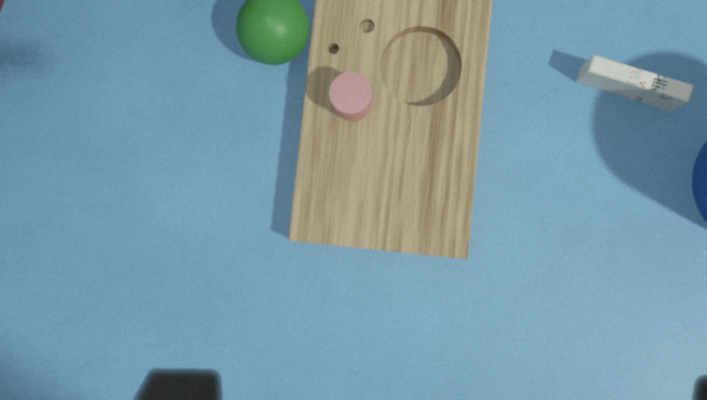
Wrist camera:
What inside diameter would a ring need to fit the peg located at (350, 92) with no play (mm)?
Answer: 23 mm
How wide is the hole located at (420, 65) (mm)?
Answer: 47 mm
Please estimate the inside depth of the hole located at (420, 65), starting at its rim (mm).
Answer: 11 mm
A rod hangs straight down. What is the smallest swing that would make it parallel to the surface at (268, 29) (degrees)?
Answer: 69°
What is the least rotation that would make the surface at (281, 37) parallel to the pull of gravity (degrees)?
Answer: 51°
